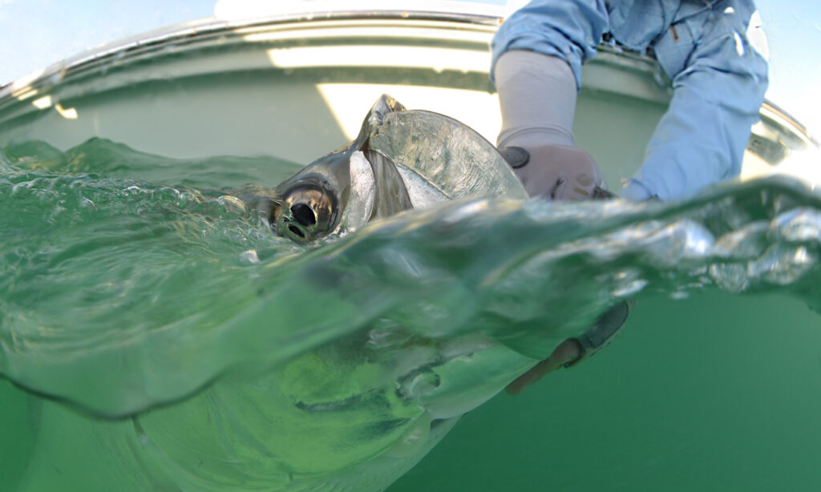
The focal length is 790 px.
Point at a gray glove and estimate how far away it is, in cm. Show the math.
Position in the image: (556, 171)
Opposite edges: (499, 151), (606, 186)
Size in the image = sqrt((606 - 499)^2 + (186 - 151)^2) = 113 px
True size ≈ 10.0 cm
Distance from the camera = focal length * true size / size in the image = 790 * 10.0 / 113 = 69.9 cm
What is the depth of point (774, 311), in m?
1.04
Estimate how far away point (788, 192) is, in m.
0.42
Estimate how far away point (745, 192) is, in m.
0.42
